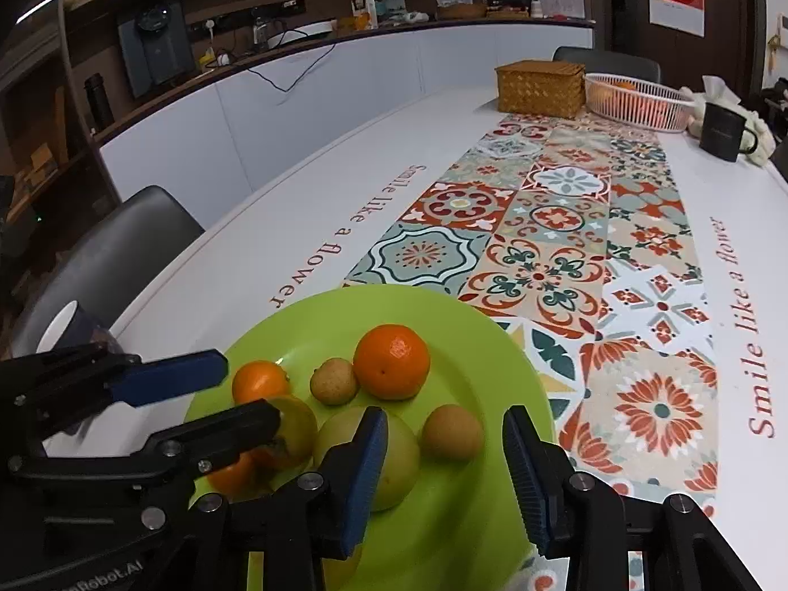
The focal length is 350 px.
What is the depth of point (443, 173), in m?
0.404
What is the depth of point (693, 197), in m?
0.333
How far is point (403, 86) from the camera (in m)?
1.408
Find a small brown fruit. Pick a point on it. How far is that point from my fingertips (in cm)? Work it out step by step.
Where the fingertips would meet: pixel (448, 417), depth ≈ 12.9 cm
Small brown fruit: pixel (453, 432), depth ≈ 15.2 cm
Forward = object depth − fingertip depth = 15.2 − 12.9 = 2.3 cm
Right of the fingertips ≈ 0.2 cm
Down from the fingertips ≈ 1.4 cm
Total distance = √(forward² + right² + down²) = √(2.3² + 0.2² + 1.4²) = 2.7 cm
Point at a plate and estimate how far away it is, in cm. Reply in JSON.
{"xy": [469, 555], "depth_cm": 12.2}
